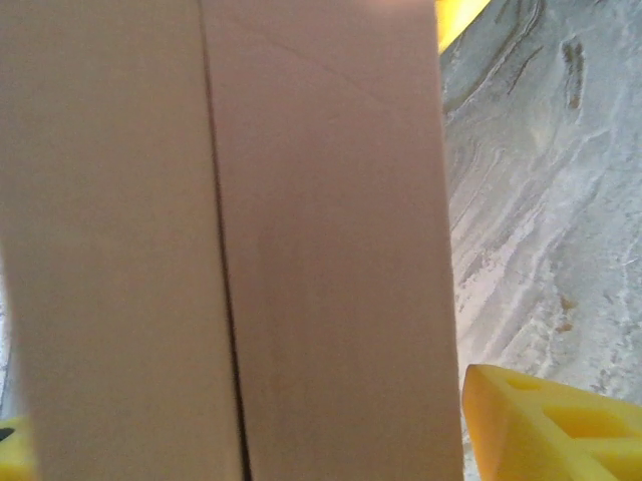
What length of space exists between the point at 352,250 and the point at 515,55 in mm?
126

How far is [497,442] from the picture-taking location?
0.074 meters

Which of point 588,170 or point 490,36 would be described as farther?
point 490,36

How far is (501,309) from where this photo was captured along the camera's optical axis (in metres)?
0.141

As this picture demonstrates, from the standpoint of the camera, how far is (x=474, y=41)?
0.152m

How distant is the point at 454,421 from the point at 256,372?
33mm

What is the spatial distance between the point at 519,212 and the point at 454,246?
1.02 inches

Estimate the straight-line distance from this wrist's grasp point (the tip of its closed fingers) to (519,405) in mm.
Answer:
41

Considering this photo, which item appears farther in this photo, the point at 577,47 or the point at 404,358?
the point at 577,47

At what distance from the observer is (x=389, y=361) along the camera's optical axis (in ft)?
0.201

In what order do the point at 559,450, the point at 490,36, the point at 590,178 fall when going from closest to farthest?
the point at 559,450 → the point at 590,178 → the point at 490,36

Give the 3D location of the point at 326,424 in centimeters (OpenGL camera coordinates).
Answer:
(0.0, -2.8, -6.0)

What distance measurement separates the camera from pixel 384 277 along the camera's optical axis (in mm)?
61

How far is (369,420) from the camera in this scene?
0.061 meters

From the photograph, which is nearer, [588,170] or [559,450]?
[559,450]

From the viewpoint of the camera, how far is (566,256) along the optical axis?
0.129m

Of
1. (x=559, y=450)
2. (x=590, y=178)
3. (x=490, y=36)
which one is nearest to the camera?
(x=559, y=450)

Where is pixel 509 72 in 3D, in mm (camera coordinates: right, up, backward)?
(67, 62, -143)

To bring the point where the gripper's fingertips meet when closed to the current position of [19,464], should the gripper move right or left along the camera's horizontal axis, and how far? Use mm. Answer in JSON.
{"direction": "left", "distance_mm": 47}

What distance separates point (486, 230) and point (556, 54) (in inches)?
2.55

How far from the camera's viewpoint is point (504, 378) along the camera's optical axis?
80 mm

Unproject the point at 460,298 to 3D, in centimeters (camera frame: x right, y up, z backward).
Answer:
(5.2, -2.2, -15.0)

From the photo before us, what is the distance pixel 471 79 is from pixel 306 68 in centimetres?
11.8

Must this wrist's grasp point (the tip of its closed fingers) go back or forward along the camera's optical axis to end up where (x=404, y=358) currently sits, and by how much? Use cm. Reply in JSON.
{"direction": "back", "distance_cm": 3.1}

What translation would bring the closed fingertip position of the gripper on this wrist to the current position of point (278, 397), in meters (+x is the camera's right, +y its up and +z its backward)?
(-0.008, 0.012, 0.034)

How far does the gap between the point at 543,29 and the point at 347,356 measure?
141mm

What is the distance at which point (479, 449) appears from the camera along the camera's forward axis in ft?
0.272
